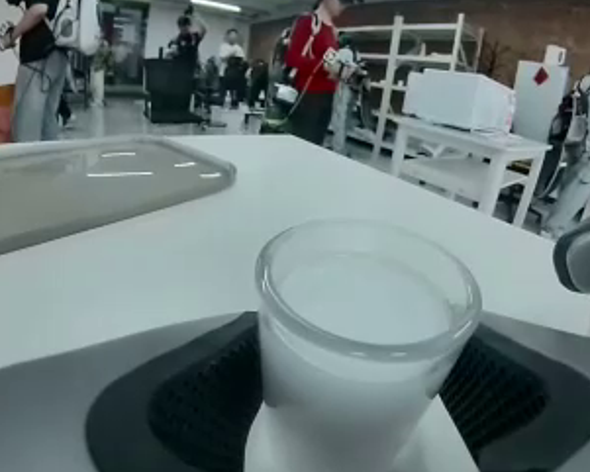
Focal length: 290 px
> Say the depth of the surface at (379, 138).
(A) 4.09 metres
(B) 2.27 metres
(A)
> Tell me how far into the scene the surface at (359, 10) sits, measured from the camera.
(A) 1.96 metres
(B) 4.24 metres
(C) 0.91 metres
(B)
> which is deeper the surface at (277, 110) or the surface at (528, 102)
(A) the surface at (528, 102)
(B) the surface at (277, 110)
(A)
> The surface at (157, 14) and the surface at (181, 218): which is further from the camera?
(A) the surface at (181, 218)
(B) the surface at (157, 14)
(B)
